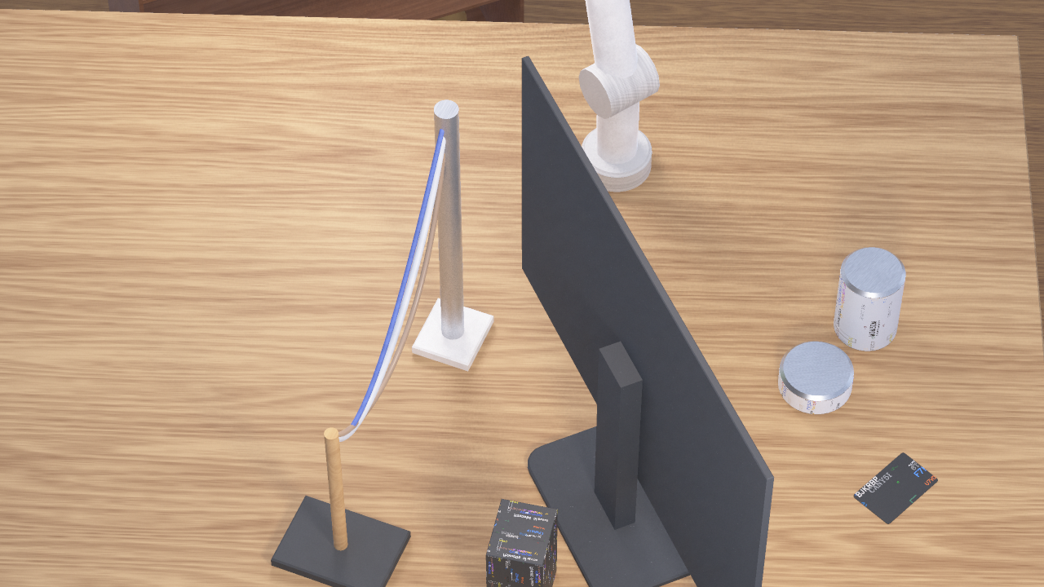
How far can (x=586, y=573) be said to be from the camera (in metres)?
3.394

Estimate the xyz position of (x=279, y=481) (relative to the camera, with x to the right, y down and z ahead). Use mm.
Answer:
(-273, 212, 3480)

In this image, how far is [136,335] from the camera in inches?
141.93

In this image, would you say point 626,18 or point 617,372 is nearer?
point 617,372

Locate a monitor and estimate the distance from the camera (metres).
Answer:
(647, 382), 3.213 metres

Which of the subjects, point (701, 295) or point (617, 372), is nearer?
point (617, 372)

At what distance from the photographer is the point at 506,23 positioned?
12.810ft

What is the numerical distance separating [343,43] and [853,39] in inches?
25.23

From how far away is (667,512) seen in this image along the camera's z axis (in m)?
3.301

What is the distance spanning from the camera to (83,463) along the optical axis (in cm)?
349.5

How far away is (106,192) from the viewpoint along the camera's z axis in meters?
3.736

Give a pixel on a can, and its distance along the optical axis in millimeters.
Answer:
[816, 377], 3524 millimeters

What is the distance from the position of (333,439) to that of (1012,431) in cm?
80.8

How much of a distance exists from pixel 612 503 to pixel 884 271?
423 millimetres

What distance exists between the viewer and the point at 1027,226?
3704 mm

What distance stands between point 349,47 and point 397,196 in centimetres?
25.1

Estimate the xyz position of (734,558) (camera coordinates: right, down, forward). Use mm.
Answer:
(215, 268, 3121)

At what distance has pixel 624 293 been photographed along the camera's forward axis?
3.186 m
